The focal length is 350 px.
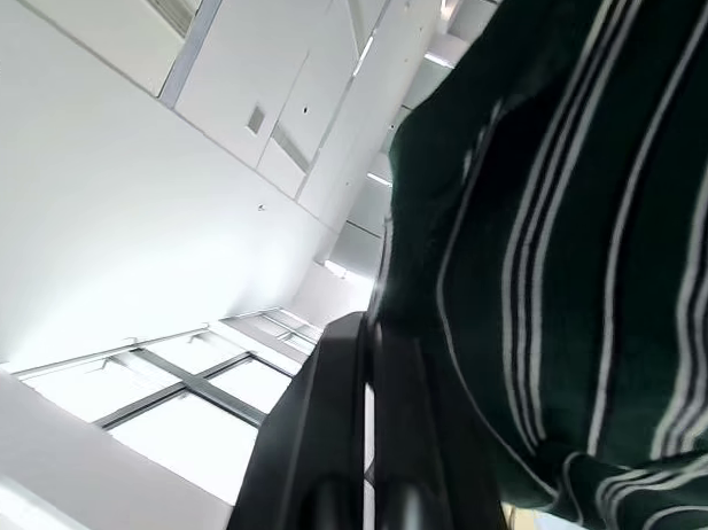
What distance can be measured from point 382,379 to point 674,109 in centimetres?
12.2

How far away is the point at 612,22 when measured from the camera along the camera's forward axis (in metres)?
0.107

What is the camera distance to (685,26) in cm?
10.3

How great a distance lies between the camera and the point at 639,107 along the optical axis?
0.356 ft

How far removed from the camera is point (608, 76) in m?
0.108

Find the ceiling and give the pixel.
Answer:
[270,90]

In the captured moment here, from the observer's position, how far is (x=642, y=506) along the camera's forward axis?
10.7cm

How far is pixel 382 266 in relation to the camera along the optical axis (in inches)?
3.67

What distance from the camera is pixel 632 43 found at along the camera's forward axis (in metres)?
0.106

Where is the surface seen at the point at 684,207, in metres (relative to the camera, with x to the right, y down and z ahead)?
(0.103, -0.018, 0.108)

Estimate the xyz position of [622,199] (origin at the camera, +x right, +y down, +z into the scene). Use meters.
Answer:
(0.086, -0.021, 0.112)

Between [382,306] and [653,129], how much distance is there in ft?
0.334

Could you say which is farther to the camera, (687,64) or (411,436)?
(687,64)

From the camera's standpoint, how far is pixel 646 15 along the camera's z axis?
4.14 inches

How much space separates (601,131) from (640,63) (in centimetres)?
2.1

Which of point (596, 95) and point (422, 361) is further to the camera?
point (596, 95)
